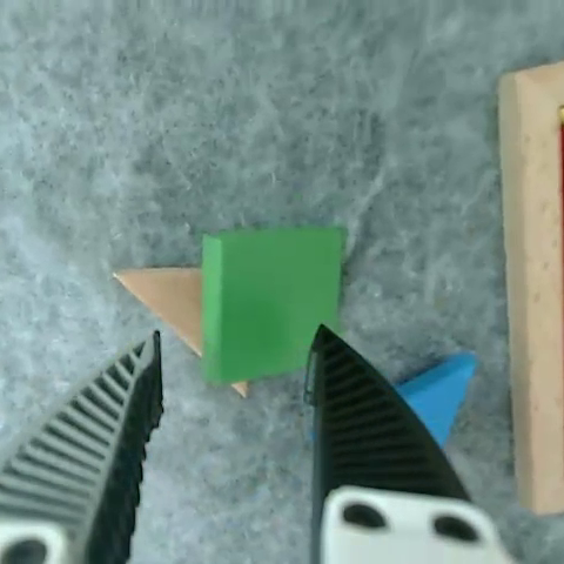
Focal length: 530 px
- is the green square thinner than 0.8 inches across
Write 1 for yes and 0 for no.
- 0
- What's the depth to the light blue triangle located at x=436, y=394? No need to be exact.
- 5 inches.
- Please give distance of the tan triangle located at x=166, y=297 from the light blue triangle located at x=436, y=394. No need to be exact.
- 3 inches.
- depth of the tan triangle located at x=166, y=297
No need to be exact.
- 5 inches.
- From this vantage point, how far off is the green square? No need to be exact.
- 5 inches.
